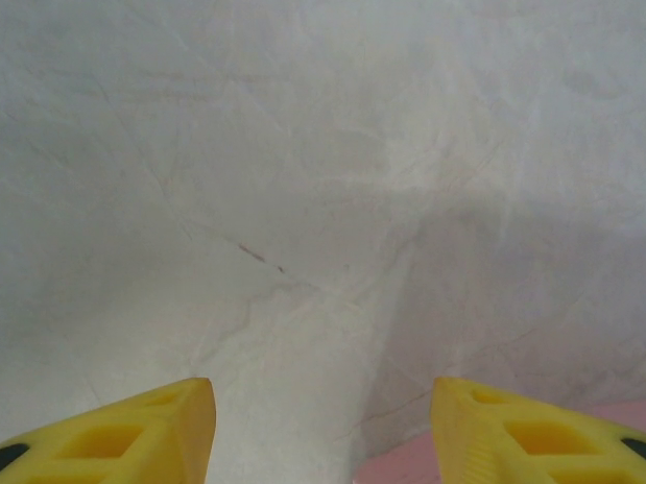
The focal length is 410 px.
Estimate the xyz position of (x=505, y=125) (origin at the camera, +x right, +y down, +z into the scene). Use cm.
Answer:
(8.3, -5.3, 18.6)

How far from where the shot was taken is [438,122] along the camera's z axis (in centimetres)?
16.9

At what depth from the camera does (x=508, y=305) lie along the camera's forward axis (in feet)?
0.602

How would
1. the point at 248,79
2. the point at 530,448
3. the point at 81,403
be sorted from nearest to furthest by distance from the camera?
1. the point at 530,448
2. the point at 81,403
3. the point at 248,79

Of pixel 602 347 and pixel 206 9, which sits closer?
pixel 206 9

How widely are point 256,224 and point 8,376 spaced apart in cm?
8.0

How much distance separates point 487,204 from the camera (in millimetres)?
180

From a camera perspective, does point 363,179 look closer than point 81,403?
No

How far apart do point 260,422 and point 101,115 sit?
0.107m

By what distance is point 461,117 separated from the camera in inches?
6.88

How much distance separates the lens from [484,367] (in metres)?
0.177

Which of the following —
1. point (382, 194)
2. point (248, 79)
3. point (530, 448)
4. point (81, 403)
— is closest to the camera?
point (530, 448)

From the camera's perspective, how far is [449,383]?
8.4 centimetres

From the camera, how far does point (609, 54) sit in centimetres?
22.0

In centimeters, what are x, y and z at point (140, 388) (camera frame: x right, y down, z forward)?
(-5.4, 4.3, 12.0)

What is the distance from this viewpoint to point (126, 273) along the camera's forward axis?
119mm

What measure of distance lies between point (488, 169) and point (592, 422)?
131 mm

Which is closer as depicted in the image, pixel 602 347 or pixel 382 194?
pixel 382 194

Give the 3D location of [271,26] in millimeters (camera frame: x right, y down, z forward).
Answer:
(-17, -74, 140)

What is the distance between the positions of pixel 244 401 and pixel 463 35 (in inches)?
6.72

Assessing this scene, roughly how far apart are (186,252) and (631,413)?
234mm

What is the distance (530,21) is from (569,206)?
0.297 ft

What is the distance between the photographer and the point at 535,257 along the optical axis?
0.192 metres
